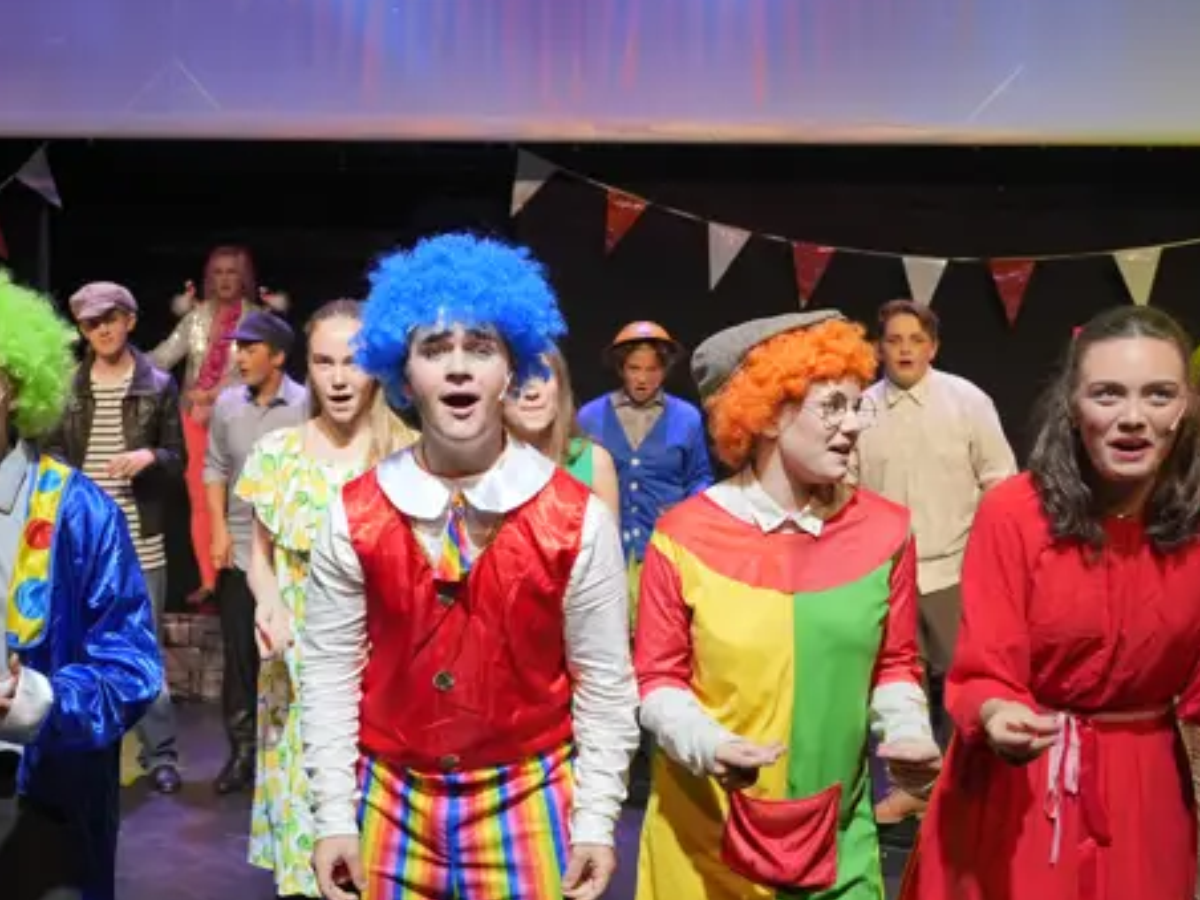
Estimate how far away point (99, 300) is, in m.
5.015
